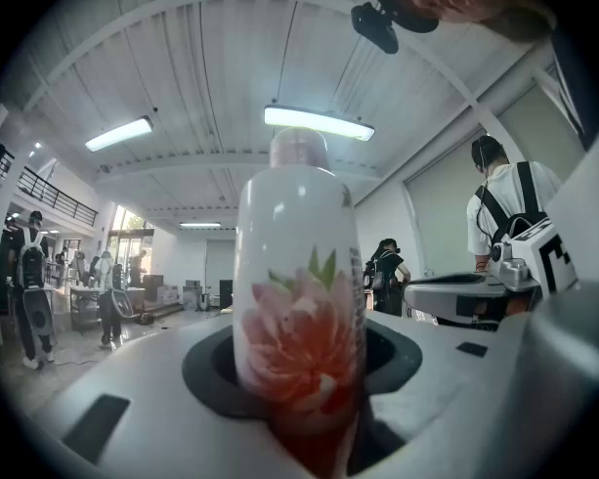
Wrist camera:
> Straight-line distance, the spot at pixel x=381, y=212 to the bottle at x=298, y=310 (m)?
3.19
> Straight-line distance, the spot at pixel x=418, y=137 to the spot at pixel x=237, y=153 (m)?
2.77
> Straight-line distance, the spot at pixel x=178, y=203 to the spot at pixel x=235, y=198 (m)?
1.54
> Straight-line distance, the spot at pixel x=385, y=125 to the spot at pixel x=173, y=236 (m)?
6.46
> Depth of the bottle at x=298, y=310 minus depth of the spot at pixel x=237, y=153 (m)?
-1.93
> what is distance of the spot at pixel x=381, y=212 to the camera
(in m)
2.70
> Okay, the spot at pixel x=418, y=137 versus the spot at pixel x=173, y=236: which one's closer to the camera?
spot at pixel x=418, y=137
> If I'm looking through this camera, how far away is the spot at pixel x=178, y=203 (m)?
3.05
